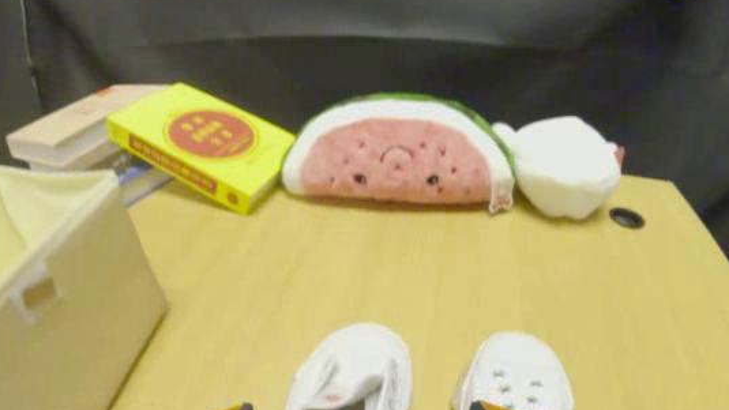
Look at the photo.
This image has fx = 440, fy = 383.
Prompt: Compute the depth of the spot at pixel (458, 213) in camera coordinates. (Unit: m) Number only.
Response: 0.557

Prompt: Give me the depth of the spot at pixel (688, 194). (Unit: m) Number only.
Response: 0.763

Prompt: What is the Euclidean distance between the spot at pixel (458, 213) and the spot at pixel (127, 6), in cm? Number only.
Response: 84.2

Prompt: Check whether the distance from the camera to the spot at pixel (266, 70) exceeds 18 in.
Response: yep

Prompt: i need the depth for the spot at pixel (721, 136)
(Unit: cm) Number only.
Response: 68.2

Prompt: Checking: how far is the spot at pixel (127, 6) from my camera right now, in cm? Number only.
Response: 75.9

